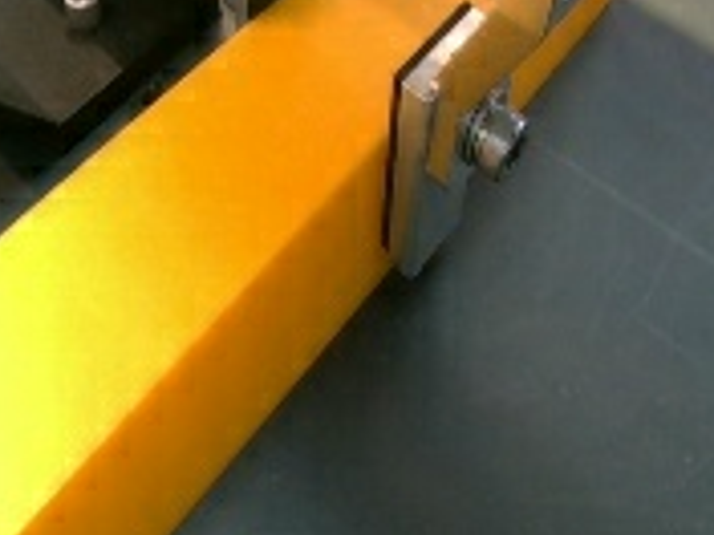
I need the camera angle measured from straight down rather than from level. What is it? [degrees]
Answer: 38
